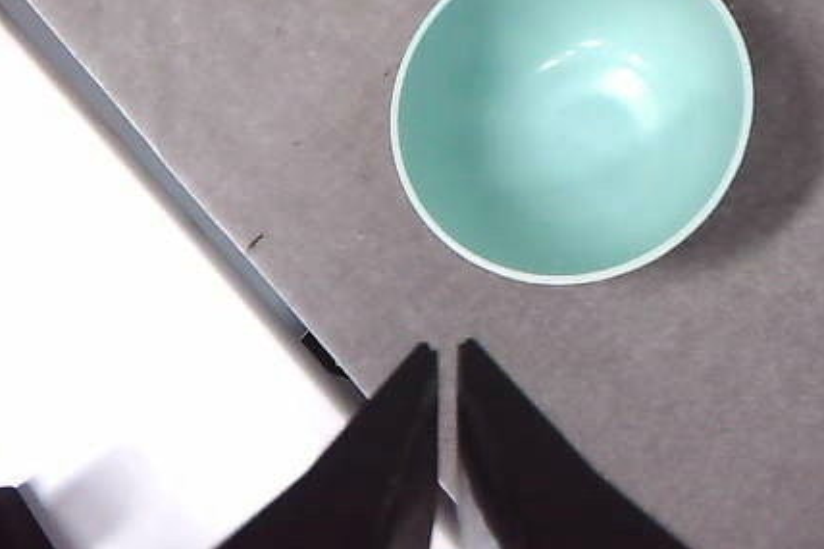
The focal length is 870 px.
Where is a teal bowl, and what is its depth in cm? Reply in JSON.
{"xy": [574, 83], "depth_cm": 34.0}
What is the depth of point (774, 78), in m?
0.321
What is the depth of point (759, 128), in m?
0.319
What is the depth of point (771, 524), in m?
0.284
